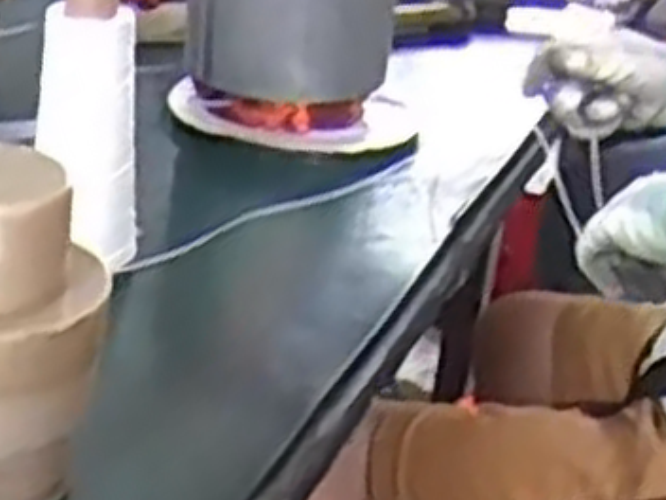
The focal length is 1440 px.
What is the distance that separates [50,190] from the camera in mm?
597

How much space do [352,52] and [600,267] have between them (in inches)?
9.76

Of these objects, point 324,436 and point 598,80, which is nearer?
point 324,436

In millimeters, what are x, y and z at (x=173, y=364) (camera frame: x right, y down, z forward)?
(-99, 71, 891)

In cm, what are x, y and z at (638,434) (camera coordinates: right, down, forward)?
(22.3, 13.5, 108.5)

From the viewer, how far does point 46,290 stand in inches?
23.58

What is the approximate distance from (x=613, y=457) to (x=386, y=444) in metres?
0.20

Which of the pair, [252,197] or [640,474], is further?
[252,197]

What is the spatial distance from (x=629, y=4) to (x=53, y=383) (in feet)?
4.21

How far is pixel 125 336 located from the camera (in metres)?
0.85

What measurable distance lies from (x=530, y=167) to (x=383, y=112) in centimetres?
14.6

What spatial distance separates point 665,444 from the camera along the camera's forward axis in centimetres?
106.2

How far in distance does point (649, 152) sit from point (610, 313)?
18.7cm

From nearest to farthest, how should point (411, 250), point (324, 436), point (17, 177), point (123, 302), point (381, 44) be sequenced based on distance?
point (17, 177) < point (324, 436) < point (123, 302) < point (411, 250) < point (381, 44)

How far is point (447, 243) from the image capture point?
960mm

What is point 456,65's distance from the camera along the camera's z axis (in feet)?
3.88

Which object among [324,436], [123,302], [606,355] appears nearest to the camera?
[324,436]

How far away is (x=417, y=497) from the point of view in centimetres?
117.8

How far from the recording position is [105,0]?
2.658ft

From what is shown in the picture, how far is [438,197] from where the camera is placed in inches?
42.96

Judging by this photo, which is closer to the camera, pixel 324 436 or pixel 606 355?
pixel 324 436

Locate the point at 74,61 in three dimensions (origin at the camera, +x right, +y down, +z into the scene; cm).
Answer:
(-15.1, -11.0, 83.1)

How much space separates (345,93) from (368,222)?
117 millimetres
